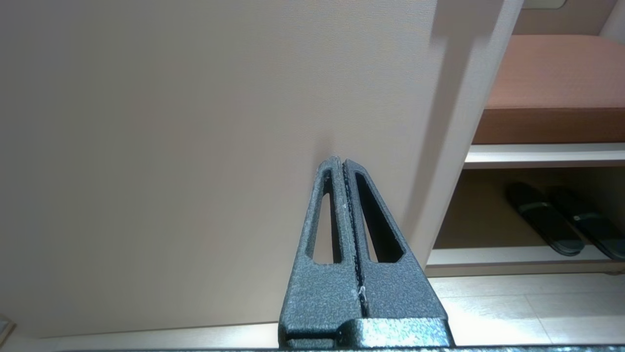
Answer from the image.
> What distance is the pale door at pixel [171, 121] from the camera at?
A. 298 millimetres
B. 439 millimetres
B. 439 millimetres
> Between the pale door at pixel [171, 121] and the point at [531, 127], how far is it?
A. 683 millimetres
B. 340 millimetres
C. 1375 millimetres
A. 683 millimetres
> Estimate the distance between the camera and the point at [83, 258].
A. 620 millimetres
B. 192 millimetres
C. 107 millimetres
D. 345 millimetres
A. 620 millimetres
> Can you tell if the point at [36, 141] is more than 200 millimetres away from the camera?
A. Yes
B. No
A. Yes
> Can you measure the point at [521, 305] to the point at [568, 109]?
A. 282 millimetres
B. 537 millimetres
B. 537 millimetres
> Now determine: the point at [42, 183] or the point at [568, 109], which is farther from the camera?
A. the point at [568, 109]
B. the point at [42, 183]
A. the point at [568, 109]
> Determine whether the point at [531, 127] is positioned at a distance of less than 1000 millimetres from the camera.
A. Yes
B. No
A. Yes
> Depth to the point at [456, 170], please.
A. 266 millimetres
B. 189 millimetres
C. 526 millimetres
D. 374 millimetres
C. 526 millimetres
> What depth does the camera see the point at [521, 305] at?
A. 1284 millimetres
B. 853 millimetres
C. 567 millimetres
B. 853 millimetres
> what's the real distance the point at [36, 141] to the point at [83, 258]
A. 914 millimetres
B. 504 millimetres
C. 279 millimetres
C. 279 millimetres
